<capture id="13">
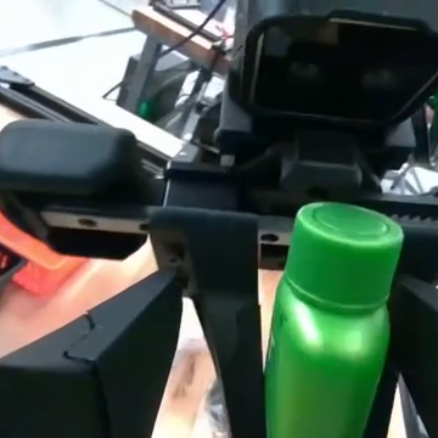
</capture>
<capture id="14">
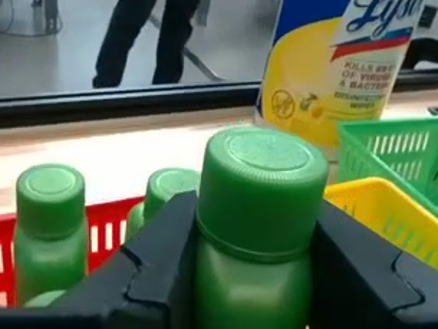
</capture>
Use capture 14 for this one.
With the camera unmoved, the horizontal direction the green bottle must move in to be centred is right.
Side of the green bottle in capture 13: right.
